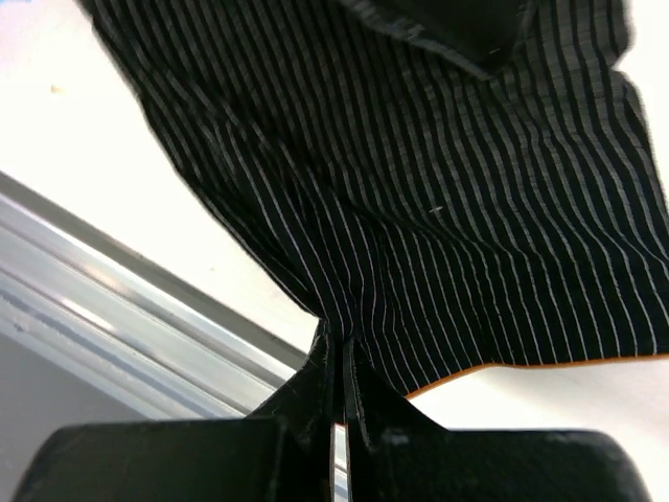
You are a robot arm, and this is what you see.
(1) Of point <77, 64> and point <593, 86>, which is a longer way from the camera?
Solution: Point <77, 64>
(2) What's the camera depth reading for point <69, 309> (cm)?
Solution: About 22.8 cm
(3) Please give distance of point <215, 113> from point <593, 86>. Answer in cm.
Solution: About 14.7 cm
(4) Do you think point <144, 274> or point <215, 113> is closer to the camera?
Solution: Point <215, 113>
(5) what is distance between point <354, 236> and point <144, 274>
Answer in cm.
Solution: About 11.4 cm
